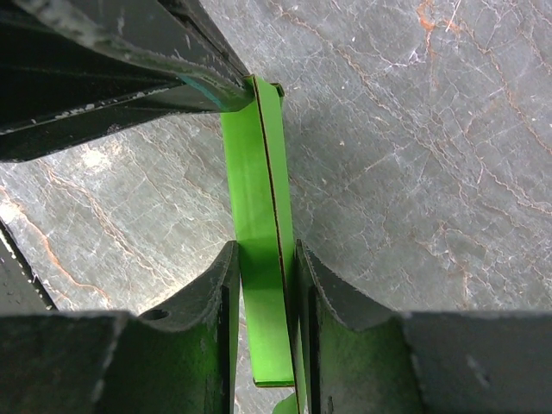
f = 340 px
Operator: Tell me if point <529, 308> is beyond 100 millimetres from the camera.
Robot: yes
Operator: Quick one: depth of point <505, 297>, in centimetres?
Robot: around 22.7 centimetres
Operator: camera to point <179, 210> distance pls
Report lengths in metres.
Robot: around 0.217 metres
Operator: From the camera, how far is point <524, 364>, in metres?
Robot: around 0.031 metres
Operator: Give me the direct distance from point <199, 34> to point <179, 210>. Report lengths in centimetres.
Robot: around 14.7 centimetres
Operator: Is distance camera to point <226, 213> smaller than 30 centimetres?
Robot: yes
